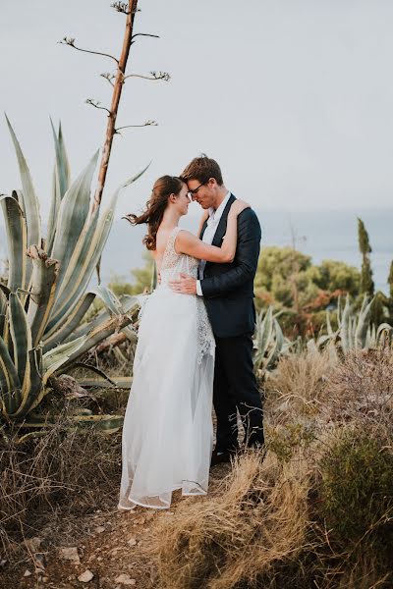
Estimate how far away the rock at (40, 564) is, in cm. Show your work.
Edge pixels: (39, 553), (39, 572)
Real size: about 9.4 cm
Apparent size = 572 - 553 = 19 px
Focal length: about 710 px
Depth = focal length * real size / apparent size = 710 * 9.4 / 19 = 351.3 cm
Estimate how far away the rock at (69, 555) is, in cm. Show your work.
Edge pixels: (59, 555), (79, 556)
Real size: about 10.1 cm
Apparent size = sqrt((79 - 59)^2 + (556 - 555)^2) = 20 px
Depth = focal length * real size / apparent size = 710 * 10.1 / 20 = 358.6 cm
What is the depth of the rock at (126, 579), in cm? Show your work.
Edge pixels: (115, 579), (135, 582)
Real size: about 9.9 cm
Apparent size = sqrt((135 - 115)^2 + (582 - 579)^2) = 20 px
Depth = focal length * real size / apparent size = 710 * 9.9 / 20 = 351.4 cm
